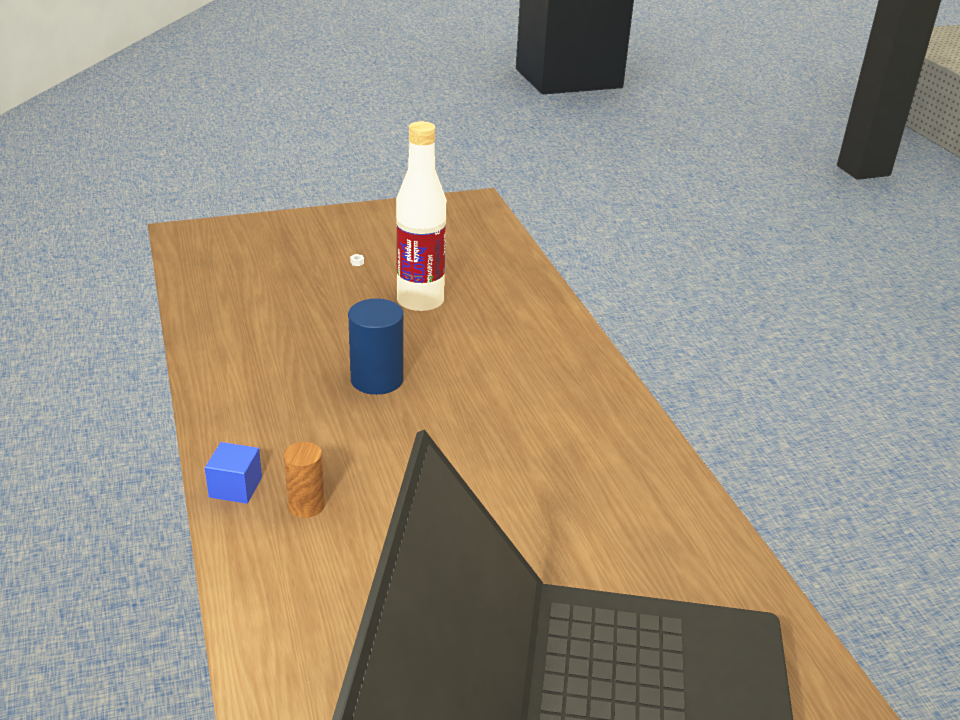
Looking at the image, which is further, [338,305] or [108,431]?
[108,431]

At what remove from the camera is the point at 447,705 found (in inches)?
27.80

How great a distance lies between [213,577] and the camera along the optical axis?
917 millimetres

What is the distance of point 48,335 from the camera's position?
2.487m

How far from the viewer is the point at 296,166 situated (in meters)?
3.339

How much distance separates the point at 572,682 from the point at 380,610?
8.58 inches

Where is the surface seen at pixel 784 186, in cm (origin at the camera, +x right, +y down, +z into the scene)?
(99.1, -56.5, 336.5)

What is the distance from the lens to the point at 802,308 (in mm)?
2734

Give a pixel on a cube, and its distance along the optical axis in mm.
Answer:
(233, 472), 975 mm

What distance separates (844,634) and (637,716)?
3.817 feet

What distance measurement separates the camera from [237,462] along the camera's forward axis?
985 millimetres

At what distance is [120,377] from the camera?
7.740 feet

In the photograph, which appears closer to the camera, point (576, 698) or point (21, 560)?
point (576, 698)

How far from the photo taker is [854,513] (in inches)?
81.93

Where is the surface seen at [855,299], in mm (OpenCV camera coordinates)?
(1011, -163, 2784)

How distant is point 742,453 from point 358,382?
1297mm

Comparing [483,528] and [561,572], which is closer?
[483,528]

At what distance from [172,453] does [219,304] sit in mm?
951
